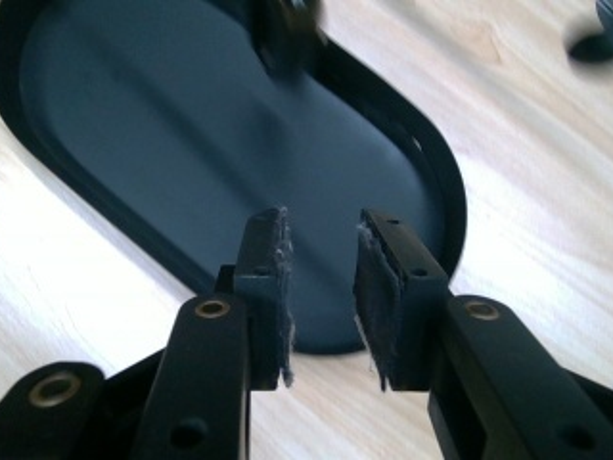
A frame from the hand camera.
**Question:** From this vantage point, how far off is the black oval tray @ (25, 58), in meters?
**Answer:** 0.249 m.

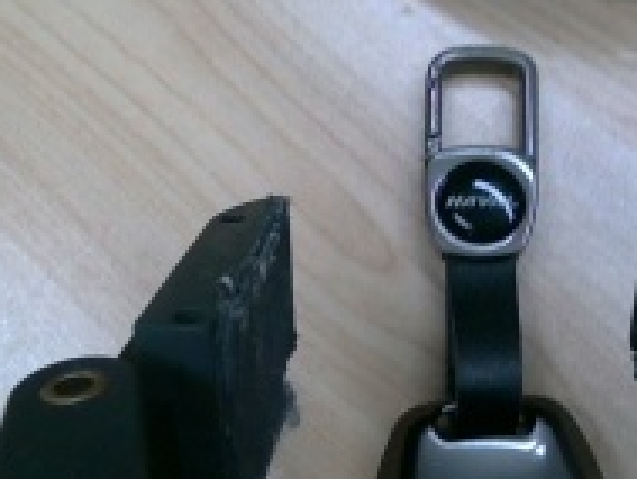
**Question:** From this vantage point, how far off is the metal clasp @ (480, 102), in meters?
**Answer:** 0.141 m.

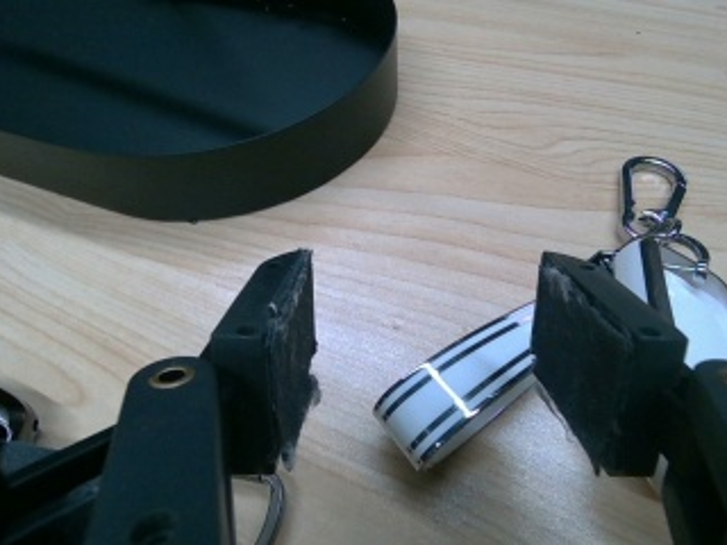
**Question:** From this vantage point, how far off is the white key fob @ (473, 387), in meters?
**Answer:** 0.111 m.

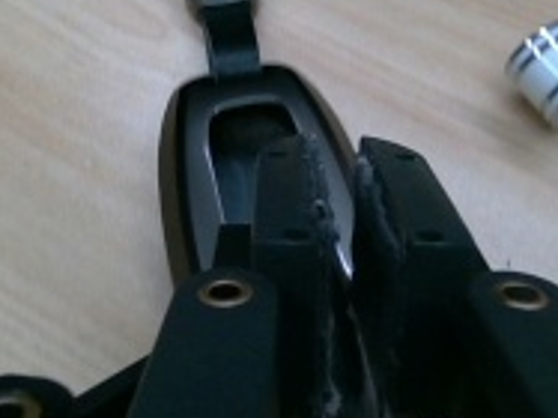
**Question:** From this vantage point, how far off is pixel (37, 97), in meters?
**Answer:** 0.156 m.

